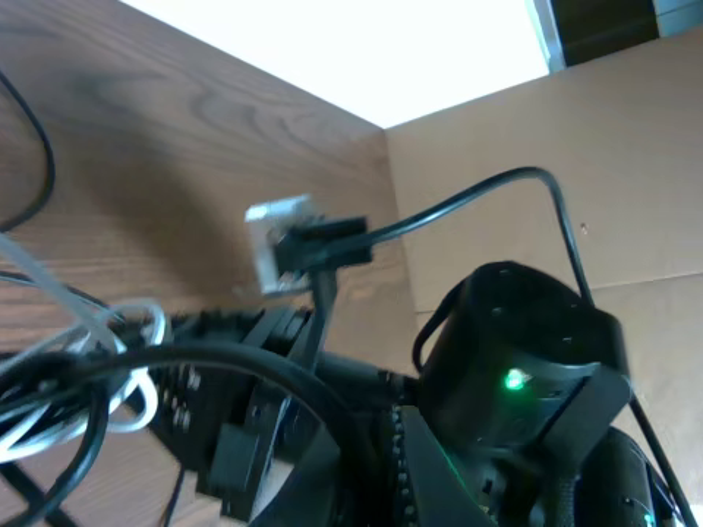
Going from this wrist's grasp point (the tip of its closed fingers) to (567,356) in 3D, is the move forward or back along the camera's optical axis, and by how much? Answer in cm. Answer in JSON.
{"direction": "forward", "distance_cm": 6.8}

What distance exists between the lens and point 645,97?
79.2 cm

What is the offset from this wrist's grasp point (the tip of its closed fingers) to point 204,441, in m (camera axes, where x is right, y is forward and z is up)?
(-0.067, 0.112, -0.043)

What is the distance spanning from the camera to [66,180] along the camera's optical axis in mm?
411

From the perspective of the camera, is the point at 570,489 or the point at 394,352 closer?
the point at 570,489

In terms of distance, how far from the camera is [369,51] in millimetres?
696

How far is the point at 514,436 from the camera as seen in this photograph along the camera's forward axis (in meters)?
0.179

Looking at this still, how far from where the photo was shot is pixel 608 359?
16.9 cm

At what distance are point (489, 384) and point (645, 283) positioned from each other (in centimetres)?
79.7

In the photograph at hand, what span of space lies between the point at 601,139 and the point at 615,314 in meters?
0.316

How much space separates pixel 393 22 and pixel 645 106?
48.4cm

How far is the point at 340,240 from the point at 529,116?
0.813m

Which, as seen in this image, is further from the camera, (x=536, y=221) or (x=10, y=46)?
(x=536, y=221)

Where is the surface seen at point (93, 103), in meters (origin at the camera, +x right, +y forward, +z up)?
(-0.236, 0.445, 0.147)

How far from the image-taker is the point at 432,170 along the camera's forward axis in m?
0.992

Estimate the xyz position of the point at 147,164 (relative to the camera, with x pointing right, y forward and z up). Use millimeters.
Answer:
(-203, 485, 99)

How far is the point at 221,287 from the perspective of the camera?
547mm

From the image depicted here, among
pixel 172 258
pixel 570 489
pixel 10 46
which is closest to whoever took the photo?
pixel 570 489

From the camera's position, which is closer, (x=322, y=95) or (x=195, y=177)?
(x=195, y=177)

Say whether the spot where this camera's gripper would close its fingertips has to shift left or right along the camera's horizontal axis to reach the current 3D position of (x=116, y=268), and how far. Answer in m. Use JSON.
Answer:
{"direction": "left", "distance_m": 0.214}

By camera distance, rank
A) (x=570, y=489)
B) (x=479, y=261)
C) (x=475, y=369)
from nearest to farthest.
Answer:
(x=475, y=369) → (x=570, y=489) → (x=479, y=261)

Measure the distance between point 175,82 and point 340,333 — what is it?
41.8cm

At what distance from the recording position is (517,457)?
0.190m

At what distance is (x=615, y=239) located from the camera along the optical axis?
2.713 ft

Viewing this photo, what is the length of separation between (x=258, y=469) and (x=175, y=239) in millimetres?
356

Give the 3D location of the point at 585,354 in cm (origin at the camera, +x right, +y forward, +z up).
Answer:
(8.4, 16.7, -3.3)

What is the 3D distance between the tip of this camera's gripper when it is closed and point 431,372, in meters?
0.105
